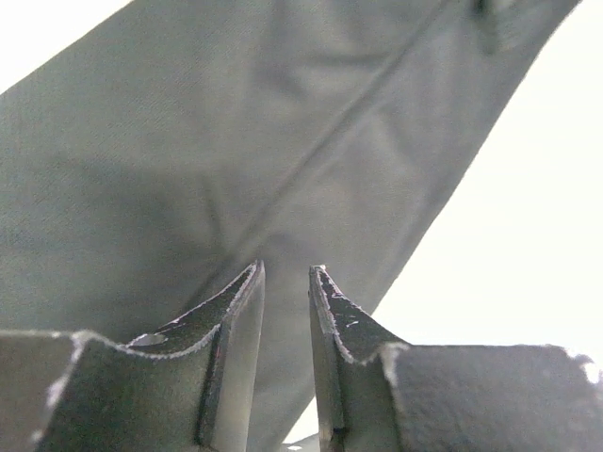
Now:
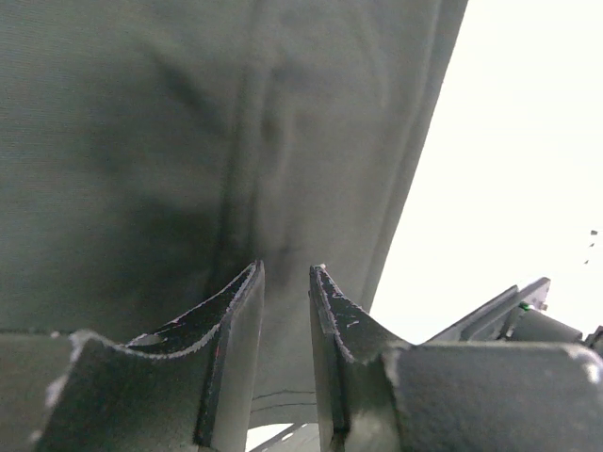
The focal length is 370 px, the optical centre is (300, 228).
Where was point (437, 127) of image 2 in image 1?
[463, 196]
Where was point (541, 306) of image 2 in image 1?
hidden
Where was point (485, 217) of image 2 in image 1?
[495, 273]
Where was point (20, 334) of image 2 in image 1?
on the gripper
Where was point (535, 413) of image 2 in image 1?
on the gripper
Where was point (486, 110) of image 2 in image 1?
[495, 190]
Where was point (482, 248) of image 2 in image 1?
[493, 299]
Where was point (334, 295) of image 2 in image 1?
on the gripper
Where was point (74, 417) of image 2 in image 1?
on the gripper
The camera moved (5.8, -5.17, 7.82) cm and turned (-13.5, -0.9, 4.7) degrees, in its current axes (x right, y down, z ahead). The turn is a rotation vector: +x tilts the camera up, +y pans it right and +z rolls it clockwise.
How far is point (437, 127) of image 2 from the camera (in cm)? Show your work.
Match in image 1: (463, 196)
Lens distortion: small
Without the rotation = (463, 196) rotated by (13.5, 0.9, -4.7) degrees = (472, 89)
Disparity in y = 89 - 127 = -38 px
Pixels from centre = 89 - 228 = -139 px
Depth = (focal length * move down - pixels from centre * move ahead) / disparity = (370 * (-5.17) - (-139) * 7.82) / (-38) = (-1912.9 - (-1086.98)) / (-38) = -825.92 / (-38) = 21.7 cm
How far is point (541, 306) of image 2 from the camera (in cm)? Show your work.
Match in image 1: hidden, so can't triangulate
Depth: about 46.0 cm
